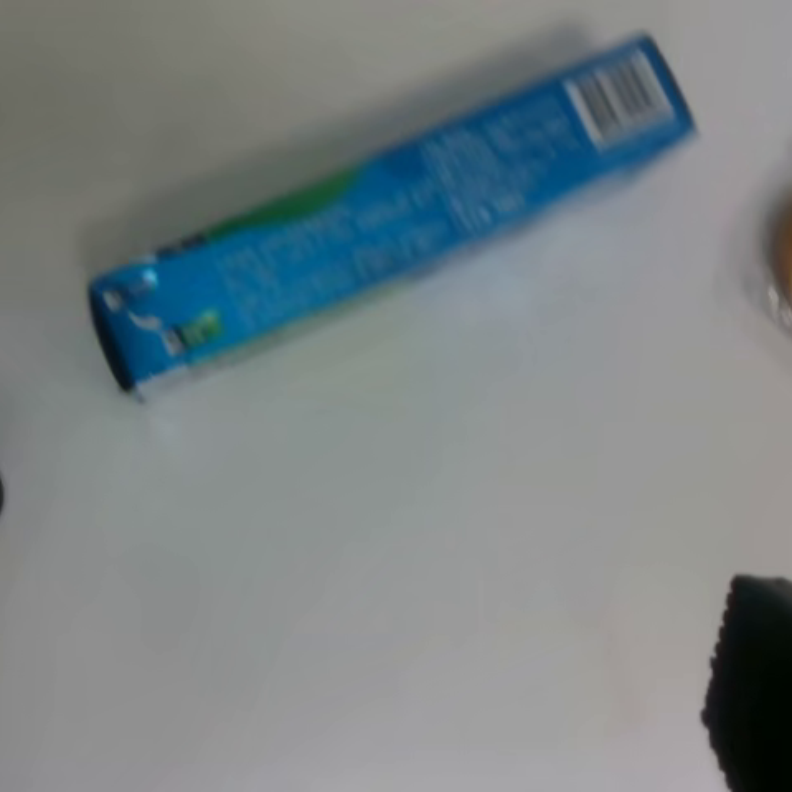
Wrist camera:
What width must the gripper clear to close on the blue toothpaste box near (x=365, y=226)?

approximately 4.4 centimeters

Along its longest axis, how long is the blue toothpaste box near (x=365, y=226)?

approximately 23.2 centimeters

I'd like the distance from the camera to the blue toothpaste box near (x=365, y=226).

approximately 36.7 centimeters

